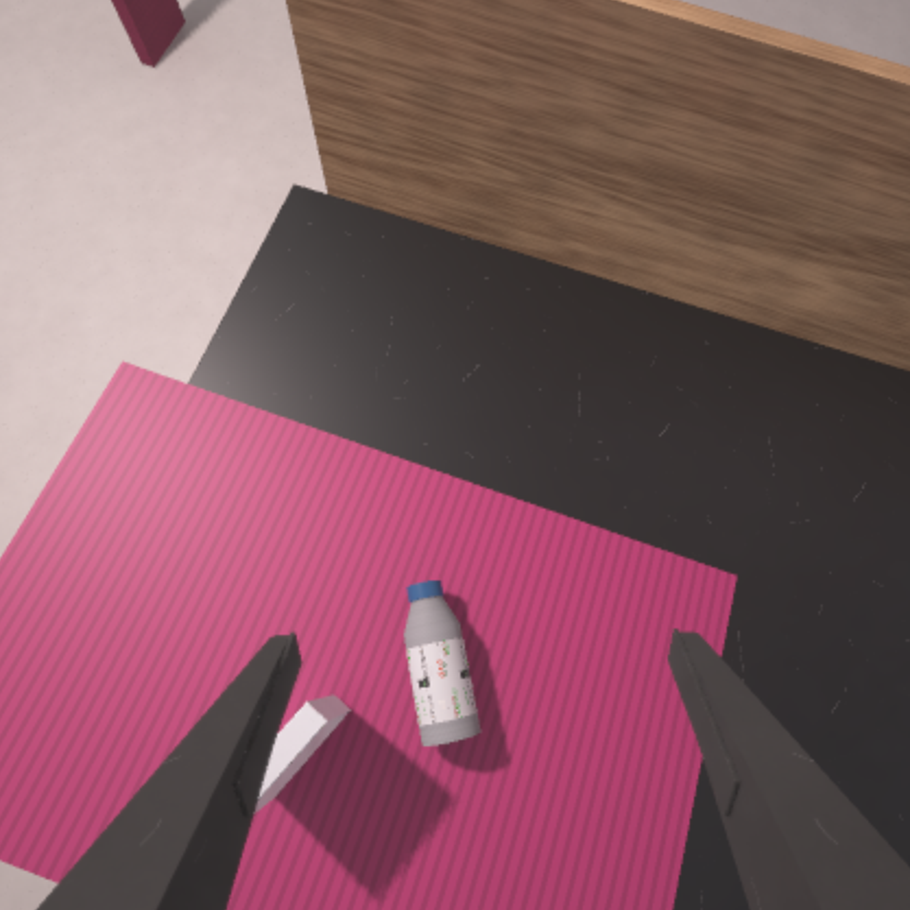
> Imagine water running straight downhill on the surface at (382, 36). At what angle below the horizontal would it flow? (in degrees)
roughly 90 deg
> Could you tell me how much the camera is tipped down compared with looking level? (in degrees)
roughly 70 deg
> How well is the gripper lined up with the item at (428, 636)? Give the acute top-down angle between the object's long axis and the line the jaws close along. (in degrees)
roughly 79 deg
